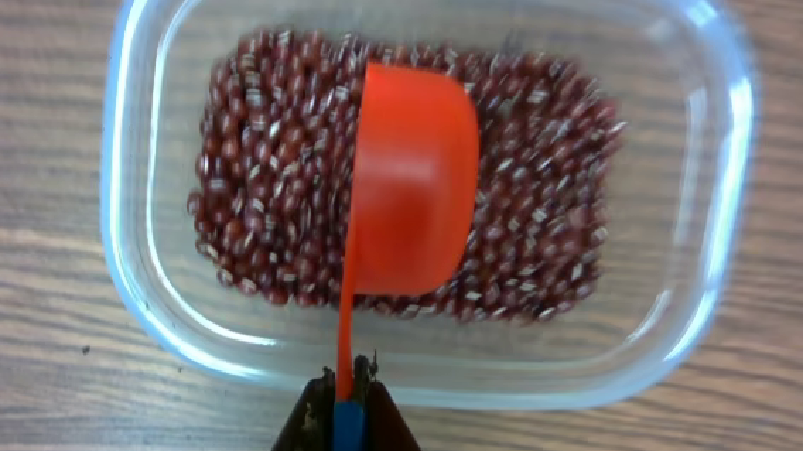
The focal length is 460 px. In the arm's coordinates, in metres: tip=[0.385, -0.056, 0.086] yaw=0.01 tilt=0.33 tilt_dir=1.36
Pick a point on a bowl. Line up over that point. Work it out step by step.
Bowl: at (652, 34)
Where the gripper would land: (342, 295)
Gap right in the image ≈ 0.126 m
Gap up in the image ≈ 0.106 m
Image right, in the arm's axes = (cos(yaw), sin(yaw)) = (cos(0.01), sin(0.01)) = (1.000, 0.010)
Image up, in the arm's axes = (-sin(yaw), cos(yaw)) = (-0.010, 1.000)
Move = gap right × image right + gap up × image up = 0.126 × (1.000, 0.010) + 0.106 × (-0.010, 1.000) = (0.125, 0.107) m
New position = tip + move = (0.385, -0.056) + (0.125, 0.107) = (0.510, 0.051) m
Length of the move = √(0.125² + 0.107²) = 0.165 m
Lined up before the move (within 0.02 m)? 0.165 ≥ 0.02, so no
